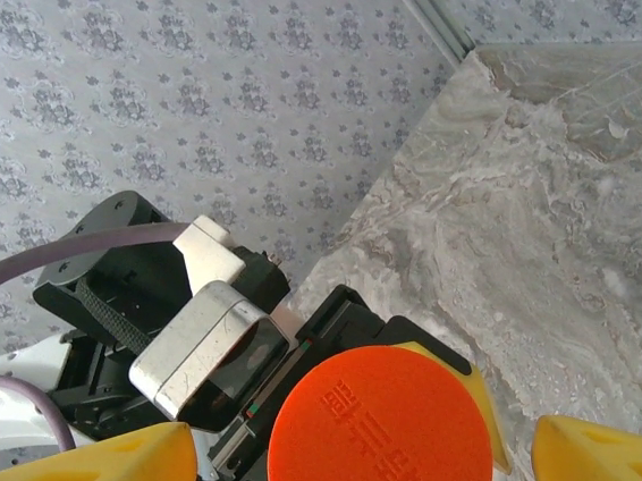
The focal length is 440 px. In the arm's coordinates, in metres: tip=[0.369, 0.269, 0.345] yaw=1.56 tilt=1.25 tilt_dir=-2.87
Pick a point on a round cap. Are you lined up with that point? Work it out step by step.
Round cap: pixel (381, 447)
Spot straight below the gripper: (366, 441)
Error right in the picture ≈ 0.001 m
Error up in the picture ≈ -0.001 m
Picture right, in the arm's axes = (cos(yaw), sin(yaw)) = (cos(1.56), sin(1.56)) = (0.011, 1.000)
Picture up, in the arm's axes = (-sin(yaw), cos(yaw)) = (-1.000, 0.011)
Move = error right × picture right + error up × picture up = 0.001 × (0.011, 1.000) + (-0.001) × (-1.000, 0.011) = (0.001, 0.001) m
New position = tip + move = (0.369, 0.269) + (0.001, 0.001) = (0.370, 0.270) m
Distance to move = √(0.001² + 0.001²) = 0.001 m
Lined up (within 0.02 m)? 0.001 < 0.02, so yes
